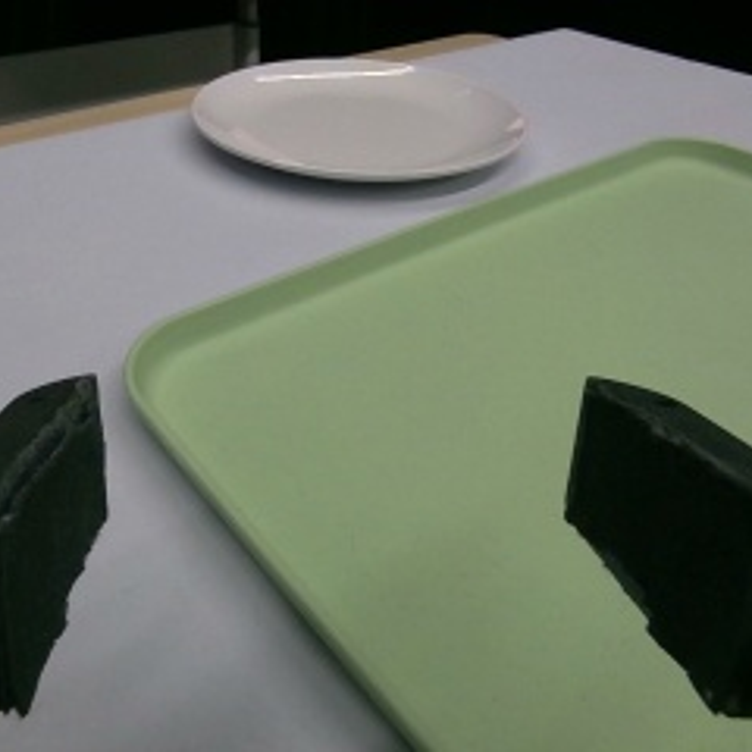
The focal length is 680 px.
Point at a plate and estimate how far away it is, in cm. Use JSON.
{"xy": [358, 117], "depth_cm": 44.6}
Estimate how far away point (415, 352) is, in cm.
26.0
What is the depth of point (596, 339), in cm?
26.9
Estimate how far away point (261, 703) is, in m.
0.163
